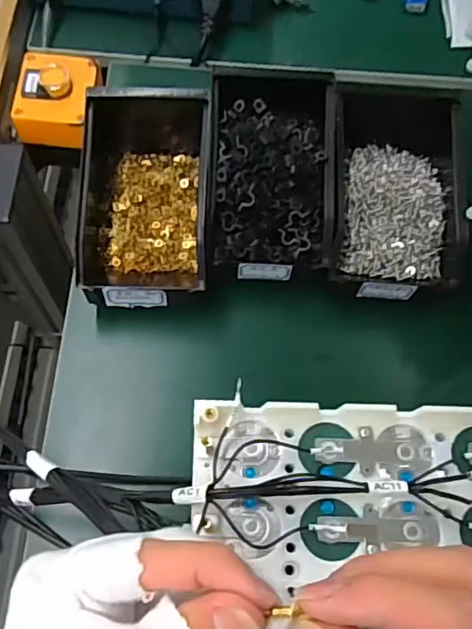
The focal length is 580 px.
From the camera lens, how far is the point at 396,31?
0.67 metres

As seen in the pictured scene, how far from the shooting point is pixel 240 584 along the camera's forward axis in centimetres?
16.9

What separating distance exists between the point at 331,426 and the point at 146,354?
23.2cm

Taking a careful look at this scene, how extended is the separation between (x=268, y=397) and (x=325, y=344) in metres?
0.07

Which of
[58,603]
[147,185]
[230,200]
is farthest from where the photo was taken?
[147,185]

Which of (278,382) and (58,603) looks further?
(278,382)

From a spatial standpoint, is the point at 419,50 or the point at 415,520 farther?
the point at 419,50

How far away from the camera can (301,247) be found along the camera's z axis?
19.21 inches

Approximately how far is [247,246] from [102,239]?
0.441 feet

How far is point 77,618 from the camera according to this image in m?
0.18

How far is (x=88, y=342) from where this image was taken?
501mm

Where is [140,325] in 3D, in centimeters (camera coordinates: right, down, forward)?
(-8.4, 1.1, 50.7)

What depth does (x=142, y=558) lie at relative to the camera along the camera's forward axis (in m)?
0.18

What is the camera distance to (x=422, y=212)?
0.51 metres

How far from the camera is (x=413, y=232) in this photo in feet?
1.64

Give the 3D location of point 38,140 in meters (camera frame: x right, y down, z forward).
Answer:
(-0.185, -0.159, 0.559)

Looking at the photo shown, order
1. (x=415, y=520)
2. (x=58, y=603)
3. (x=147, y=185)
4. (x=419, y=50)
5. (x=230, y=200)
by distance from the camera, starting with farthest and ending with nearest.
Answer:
1. (x=419, y=50)
2. (x=147, y=185)
3. (x=230, y=200)
4. (x=415, y=520)
5. (x=58, y=603)

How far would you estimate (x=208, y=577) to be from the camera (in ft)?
0.56

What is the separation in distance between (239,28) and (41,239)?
302 millimetres

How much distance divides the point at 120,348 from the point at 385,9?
0.48 m

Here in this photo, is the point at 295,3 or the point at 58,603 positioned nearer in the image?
the point at 58,603

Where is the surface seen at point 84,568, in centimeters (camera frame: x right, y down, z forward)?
(-5.2, 8.6, 18.4)

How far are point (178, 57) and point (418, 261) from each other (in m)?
0.34
